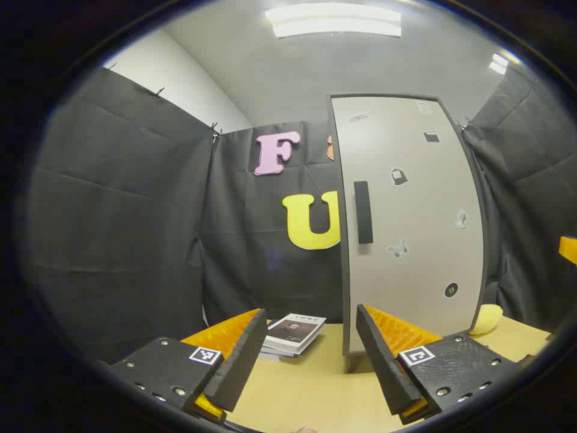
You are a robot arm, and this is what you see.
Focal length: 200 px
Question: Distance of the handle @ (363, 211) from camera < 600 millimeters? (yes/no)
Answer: yes

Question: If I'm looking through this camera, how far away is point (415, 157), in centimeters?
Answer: Its depth is about 42.3 centimeters.

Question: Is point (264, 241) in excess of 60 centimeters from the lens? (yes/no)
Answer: yes

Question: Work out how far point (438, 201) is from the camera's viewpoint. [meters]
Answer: Roughly 0.387 meters.

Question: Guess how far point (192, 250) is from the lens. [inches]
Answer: That's 42.7 inches.

